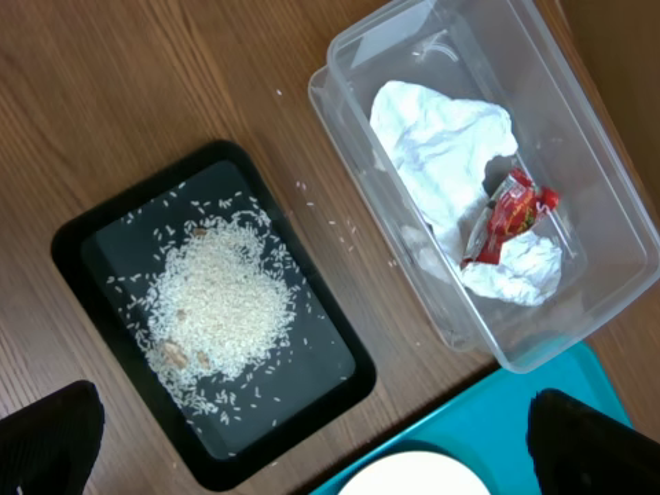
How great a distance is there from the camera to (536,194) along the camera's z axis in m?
0.474

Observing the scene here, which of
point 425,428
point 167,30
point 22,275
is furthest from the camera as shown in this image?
point 425,428

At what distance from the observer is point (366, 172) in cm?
44.2

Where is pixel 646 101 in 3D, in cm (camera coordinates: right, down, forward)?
(33.7, -15.6, 48.0)

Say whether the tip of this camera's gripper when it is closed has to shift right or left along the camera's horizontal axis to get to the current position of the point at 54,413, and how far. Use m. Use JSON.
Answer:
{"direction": "left", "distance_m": 0.046}

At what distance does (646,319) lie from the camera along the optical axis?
0.519m

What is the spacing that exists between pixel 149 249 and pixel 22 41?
0.221 m

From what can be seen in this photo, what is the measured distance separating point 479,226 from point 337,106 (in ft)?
0.586

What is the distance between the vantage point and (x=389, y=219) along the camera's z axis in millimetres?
448

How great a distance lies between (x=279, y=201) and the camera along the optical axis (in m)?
0.438

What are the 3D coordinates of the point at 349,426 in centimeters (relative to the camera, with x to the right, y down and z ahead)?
(1.9, 18.0, 44.5)

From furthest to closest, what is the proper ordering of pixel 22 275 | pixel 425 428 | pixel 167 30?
1. pixel 425 428
2. pixel 167 30
3. pixel 22 275

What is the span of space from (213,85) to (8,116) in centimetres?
18.5

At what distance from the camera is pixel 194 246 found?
16.47 inches

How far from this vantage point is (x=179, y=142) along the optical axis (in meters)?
0.421

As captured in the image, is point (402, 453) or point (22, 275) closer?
point (22, 275)

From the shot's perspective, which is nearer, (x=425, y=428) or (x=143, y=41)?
(x=143, y=41)

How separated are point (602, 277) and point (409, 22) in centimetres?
30.7

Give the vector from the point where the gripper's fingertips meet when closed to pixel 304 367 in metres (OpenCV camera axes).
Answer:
(-0.022, 0.084, 0.341)

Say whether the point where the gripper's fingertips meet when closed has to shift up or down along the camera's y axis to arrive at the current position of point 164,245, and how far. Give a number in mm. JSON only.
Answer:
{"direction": "up", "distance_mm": 36}

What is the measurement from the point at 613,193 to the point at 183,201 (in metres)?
0.394

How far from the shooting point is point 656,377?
0.519 metres

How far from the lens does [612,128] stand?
522mm

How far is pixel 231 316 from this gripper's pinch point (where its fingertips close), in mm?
342

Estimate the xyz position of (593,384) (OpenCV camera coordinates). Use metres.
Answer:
(0.290, 0.151, 0.495)

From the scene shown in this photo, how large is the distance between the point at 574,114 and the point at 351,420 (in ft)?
1.160
